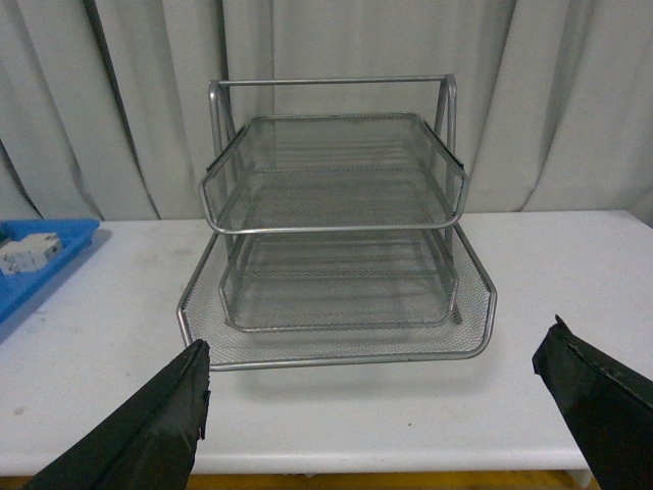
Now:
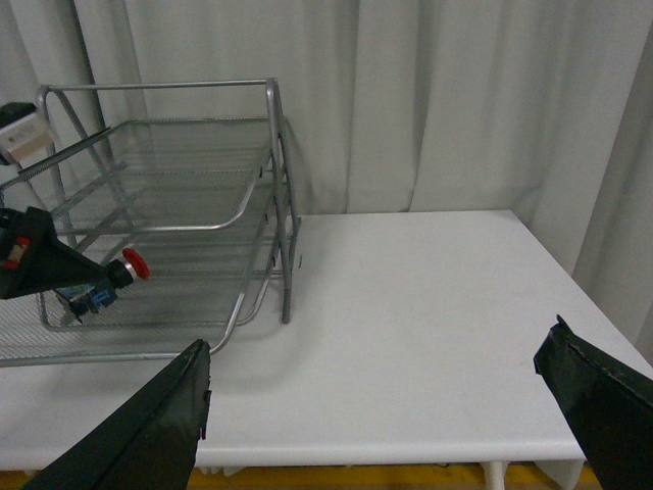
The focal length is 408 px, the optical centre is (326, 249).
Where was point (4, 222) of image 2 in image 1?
moved
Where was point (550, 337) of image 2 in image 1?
on the gripper
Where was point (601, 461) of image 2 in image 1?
on the gripper
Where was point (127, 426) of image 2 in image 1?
on the gripper
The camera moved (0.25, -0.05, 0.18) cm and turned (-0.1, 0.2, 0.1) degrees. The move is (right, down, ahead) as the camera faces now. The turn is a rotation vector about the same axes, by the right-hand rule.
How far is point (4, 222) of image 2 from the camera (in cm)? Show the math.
In image 1: it moved, so can't triangulate
Depth by eye ≈ 27.8 cm
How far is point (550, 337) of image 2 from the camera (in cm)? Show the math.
In image 1: it moves with the camera, so can't triangulate
Depth by eye ≈ 9.7 cm
